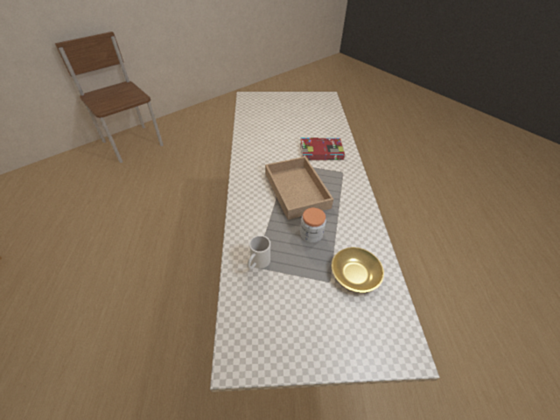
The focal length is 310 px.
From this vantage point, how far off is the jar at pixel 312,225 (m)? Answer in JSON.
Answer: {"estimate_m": 1.01}
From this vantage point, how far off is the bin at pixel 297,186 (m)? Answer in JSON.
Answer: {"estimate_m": 1.27}
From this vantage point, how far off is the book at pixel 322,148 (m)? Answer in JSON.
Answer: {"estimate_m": 1.40}
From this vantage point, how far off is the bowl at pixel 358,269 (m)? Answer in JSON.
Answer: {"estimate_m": 1.01}
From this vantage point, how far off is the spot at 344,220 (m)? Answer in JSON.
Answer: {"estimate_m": 1.15}
